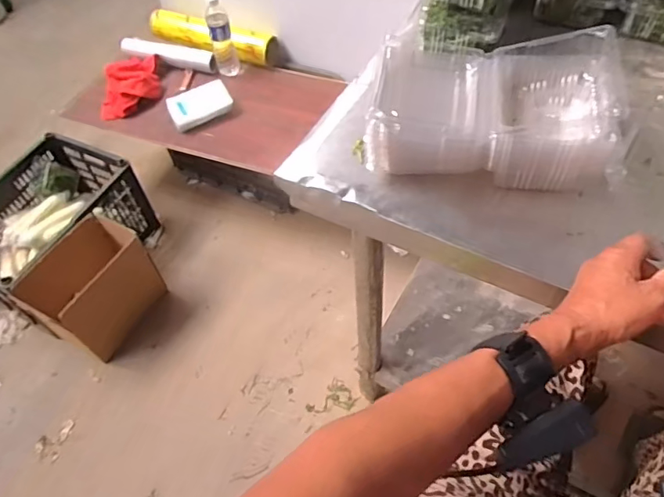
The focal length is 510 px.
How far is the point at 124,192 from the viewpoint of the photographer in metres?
1.381

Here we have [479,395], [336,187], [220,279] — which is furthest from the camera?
[220,279]

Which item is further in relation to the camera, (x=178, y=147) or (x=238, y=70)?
(x=238, y=70)

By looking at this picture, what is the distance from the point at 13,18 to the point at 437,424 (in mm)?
2323

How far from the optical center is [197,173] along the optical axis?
163.1cm

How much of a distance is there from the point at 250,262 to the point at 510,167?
108.5 cm

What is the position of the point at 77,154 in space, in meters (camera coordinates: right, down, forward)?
(-0.719, -0.263, 1.435)

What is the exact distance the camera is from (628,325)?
1.240 ft

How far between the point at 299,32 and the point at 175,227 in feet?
2.286

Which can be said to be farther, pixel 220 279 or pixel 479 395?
pixel 220 279

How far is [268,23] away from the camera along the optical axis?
1.522 metres

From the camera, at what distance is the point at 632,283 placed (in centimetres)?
39.3

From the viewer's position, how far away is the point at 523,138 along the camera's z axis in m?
0.486

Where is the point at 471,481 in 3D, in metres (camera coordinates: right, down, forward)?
(0.124, 0.208, 0.450)

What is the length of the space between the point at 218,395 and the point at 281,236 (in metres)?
0.511

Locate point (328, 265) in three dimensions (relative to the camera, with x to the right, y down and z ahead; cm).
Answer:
(-1.2, 5.0, 146.2)

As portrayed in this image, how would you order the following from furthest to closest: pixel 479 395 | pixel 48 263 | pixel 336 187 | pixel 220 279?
1. pixel 220 279
2. pixel 48 263
3. pixel 336 187
4. pixel 479 395

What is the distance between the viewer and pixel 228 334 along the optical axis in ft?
4.378

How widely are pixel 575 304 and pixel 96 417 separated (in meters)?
1.193

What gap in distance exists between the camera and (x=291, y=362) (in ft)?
4.221

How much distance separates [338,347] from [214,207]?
0.633 m

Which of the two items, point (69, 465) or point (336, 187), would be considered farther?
point (69, 465)

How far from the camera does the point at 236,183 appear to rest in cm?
158.6
